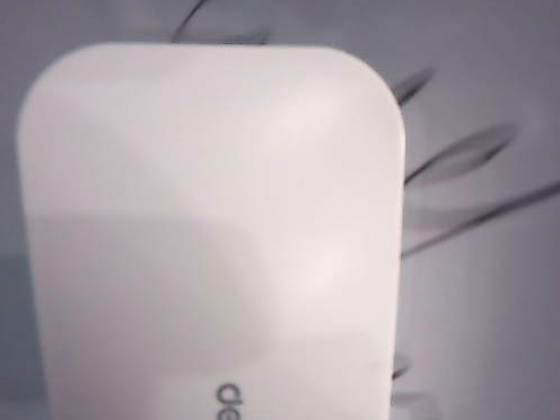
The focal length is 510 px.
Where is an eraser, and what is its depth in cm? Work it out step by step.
Location: (215, 281)
Opposite edges: (34, 292), (398, 282)
Size in the image = sqrt((398 - 34)**2 + (292 - 282)**2) = 364 px
True size ~ 6.2 cm
Distance from the camera = focal length * true size / size in the image = 510 * 6.2 / 364 = 8.7 cm
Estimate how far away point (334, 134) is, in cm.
8.5
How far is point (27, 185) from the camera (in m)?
0.079
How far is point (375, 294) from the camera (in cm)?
9.1
